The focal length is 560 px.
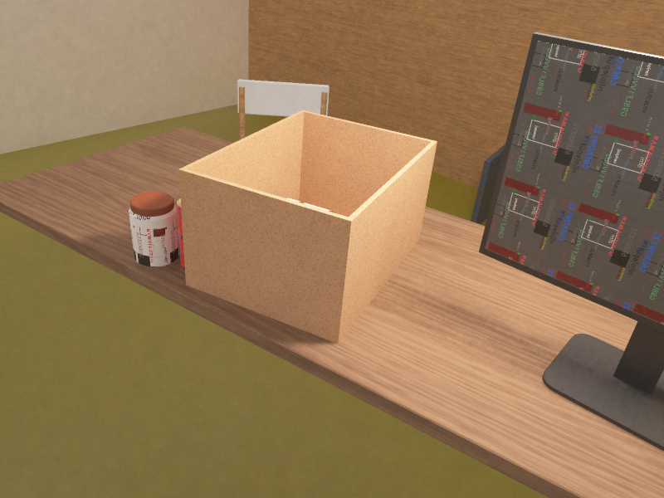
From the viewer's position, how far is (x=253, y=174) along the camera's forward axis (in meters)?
1.076

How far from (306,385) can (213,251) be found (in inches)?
51.24

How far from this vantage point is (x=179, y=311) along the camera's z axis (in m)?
2.440

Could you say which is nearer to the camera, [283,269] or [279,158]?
[283,269]

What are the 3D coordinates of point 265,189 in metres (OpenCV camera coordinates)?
(-0.135, -0.120, 1.134)

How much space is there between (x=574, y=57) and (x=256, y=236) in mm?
509

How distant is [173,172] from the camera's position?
140.2 cm

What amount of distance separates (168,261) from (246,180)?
0.208m

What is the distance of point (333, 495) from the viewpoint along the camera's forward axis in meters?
1.726

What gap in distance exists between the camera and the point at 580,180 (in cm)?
78.1

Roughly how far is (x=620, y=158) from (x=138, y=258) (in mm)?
798

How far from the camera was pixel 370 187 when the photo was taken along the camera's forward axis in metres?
1.194

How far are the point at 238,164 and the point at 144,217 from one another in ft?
0.618

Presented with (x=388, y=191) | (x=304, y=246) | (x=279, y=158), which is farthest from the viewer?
(x=279, y=158)

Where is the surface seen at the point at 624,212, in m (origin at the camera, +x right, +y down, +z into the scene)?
(0.394, -0.050, 0.757)

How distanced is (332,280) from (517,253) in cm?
29.7

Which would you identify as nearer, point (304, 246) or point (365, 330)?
point (304, 246)

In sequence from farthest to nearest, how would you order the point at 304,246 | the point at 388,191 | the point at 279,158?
1. the point at 279,158
2. the point at 388,191
3. the point at 304,246

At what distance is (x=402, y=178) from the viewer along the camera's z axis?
0.951 meters

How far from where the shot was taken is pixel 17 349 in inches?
85.06

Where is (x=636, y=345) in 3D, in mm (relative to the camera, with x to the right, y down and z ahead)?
(444, 141, 820)

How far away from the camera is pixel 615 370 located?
87.3cm
